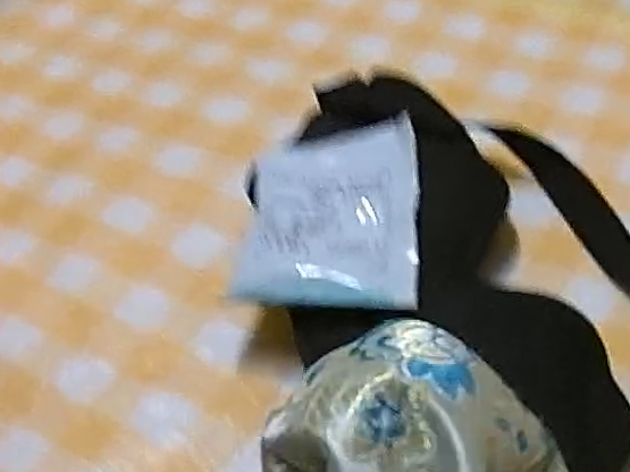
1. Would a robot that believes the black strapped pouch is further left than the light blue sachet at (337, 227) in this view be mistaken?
yes
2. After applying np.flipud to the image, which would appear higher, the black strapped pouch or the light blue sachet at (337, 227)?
the black strapped pouch
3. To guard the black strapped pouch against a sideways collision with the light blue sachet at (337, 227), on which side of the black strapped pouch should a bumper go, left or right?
left
